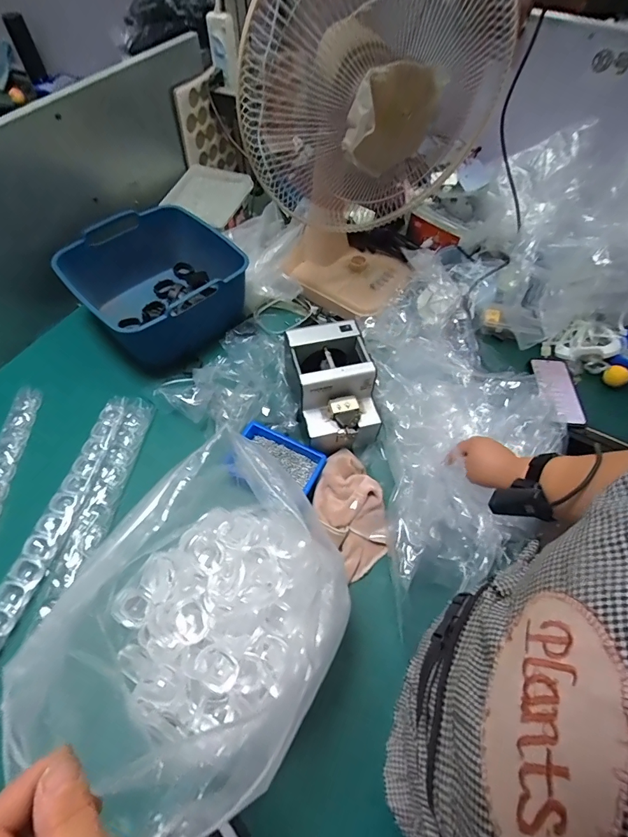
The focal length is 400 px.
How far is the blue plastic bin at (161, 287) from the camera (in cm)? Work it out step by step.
Endpoints: (105, 219), (215, 340)
True span ~ 33.7 cm
Span in the image = sqrt((215 - 105)**2 + (340 - 219)**2) = 164 px
Depth = focal length * true span / span in the image = 400 * 33.7 / 164 = 82.2 cm
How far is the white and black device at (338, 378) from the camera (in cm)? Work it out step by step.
Endpoints: (324, 323), (348, 449)
True span ~ 21.4 cm
Span in the image = sqrt((348 - 324)**2 + (449 - 323)**2) = 128 px
Depth = focal length * true span / span in the image = 400 * 21.4 / 128 = 66.9 cm
